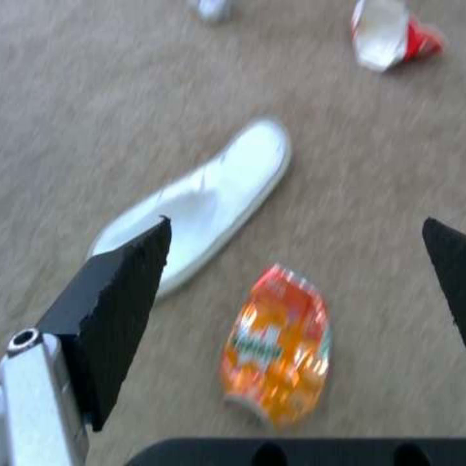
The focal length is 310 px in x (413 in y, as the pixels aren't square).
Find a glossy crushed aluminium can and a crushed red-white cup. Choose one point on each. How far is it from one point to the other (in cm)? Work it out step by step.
Glossy crushed aluminium can: pixel (276, 350), depth ≈ 27.1 cm
Crushed red-white cup: pixel (390, 37), depth ≈ 48.3 cm
Gap in the image plane ≈ 35.1 cm
Depth gap = 48.3 - 27.1 = 21.2 cm
Distance = √(gap in the image plane² + depth gap²) = √(35.1² + 21.2²) = 41.0 cm
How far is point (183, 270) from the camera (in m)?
0.343
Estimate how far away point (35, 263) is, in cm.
37.1
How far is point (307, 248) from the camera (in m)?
0.366
